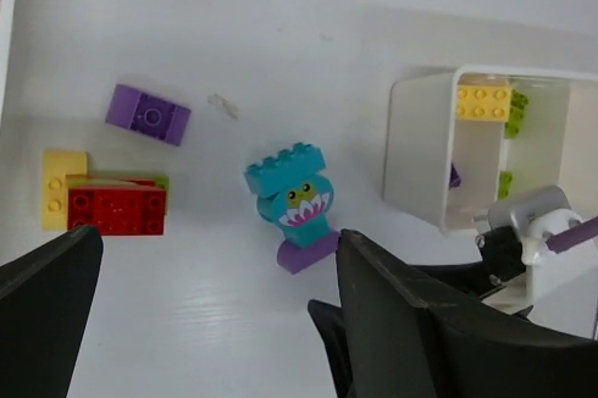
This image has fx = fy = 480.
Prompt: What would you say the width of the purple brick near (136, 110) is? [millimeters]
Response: 31

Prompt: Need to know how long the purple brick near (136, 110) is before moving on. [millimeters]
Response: 60

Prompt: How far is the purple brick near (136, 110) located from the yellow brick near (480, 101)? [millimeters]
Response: 308

